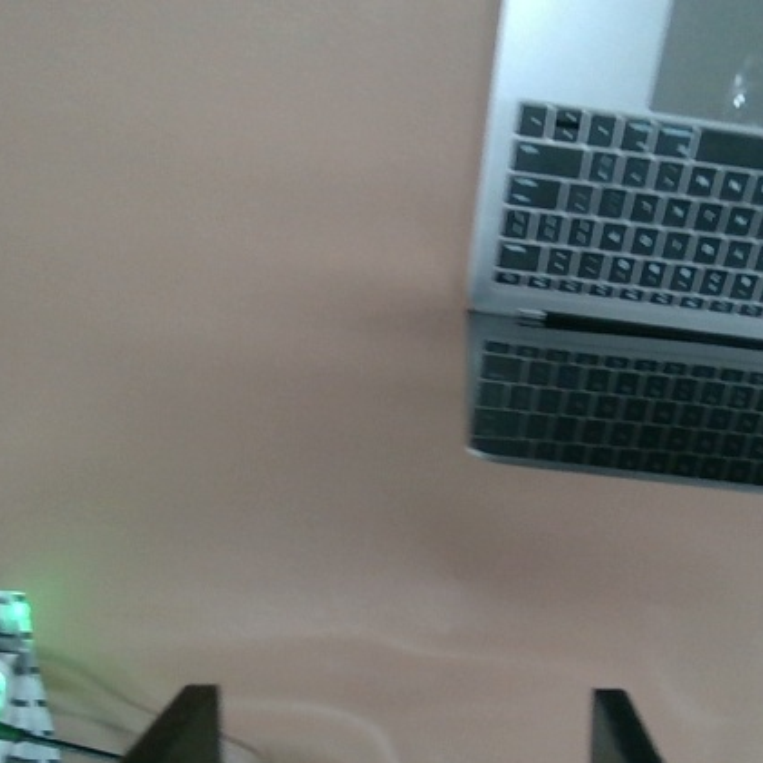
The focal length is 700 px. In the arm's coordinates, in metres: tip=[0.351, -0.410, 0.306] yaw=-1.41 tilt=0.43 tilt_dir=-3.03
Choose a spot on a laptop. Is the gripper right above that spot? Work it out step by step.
Laptop: at (745, 200)
Going straight down, the gripper lands at: (441, 293)
Error right in the picture ≈ 0.176 m
Error up in the picture ≈ 0.054 m
Picture right, in the arm's axes = (cos(yaw), sin(yaw)) = (cos(-1.41), sin(-1.41)) = (0.160, -0.987)
Picture up, in the arm's axes = (-sin(yaw), cos(yaw)) = (0.987, 0.160)
Move = error right × picture right + error up × picture up = 0.176 × (0.160, -0.987) + 0.054 × (0.987, 0.160) = (0.081, -0.165) m
Target = tip + move = (0.351, -0.410) + (0.081, -0.165) = (0.432, -0.575) m
Distance to move = √(0.081² + (-0.165)²) = 0.184 m
Lined up (within 0.02 m)? 0.184 ≥ 0.02, so no
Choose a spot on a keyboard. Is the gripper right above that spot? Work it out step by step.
Keyboard: at (633, 209)
Going straight down, the gripper lands at: (441, 293)
Error right in the picture ≈ 0.111 m
Error up in the picture ≈ 0.050 m
Picture right, in the arm's axes = (cos(yaw), sin(yaw)) = (cos(-1.41), sin(-1.41)) = (0.160, -0.987)
Picture up, in the arm's axes = (-sin(yaw), cos(yaw)) = (0.987, 0.160)
Move = error right × picture right + error up × picture up = 0.111 × (0.160, -0.987) + 0.050 × (0.987, 0.160) = (0.067, -0.102) m
Target = tip + move = (0.351, -0.410) + (0.067, -0.102) = (0.418, -0.512) m
Distance to move = √(0.067² + (-0.102)²) = 0.122 m
Lined up (within 0.02 m)? 0.122 ≥ 0.02, so no
